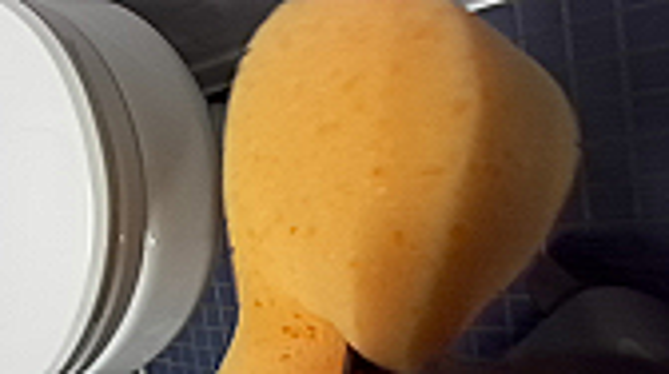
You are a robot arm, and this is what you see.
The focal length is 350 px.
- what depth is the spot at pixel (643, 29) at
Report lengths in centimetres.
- About 39.9 cm.
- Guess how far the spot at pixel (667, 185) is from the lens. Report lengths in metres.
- About 0.411 m.
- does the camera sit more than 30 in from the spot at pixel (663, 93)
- Nope.
